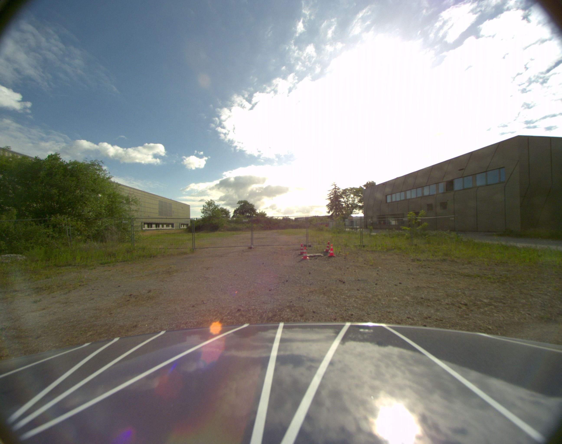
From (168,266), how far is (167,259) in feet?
7.07

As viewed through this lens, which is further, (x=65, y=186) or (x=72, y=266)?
(x=65, y=186)

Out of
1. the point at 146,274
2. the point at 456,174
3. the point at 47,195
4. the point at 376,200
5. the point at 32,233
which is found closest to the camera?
the point at 146,274

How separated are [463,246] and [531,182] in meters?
19.2

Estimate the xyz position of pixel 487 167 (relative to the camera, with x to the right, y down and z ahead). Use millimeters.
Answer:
(23696, -6558, 22714)

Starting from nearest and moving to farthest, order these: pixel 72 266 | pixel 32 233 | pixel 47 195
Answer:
pixel 72 266
pixel 32 233
pixel 47 195

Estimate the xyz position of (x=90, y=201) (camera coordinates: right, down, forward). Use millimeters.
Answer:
(-12643, -1504, 13001)

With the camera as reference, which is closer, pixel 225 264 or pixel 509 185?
pixel 225 264

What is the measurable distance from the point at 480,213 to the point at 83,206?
126ft

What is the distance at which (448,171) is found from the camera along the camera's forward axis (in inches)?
1087

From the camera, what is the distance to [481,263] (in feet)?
25.9

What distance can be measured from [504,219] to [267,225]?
168 feet

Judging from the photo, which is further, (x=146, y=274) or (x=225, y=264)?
(x=225, y=264)

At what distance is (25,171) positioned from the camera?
12.2 meters

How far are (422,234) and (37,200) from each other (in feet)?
88.1

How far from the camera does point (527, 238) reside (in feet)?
53.5

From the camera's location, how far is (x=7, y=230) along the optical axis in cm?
957

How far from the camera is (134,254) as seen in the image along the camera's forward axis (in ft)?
34.0

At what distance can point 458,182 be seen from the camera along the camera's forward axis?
2823 cm

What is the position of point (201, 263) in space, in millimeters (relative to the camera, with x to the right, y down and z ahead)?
(-3611, 1733, 8790)

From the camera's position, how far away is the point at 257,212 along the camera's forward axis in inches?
3088

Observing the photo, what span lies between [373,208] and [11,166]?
5123 centimetres

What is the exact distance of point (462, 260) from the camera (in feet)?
26.4
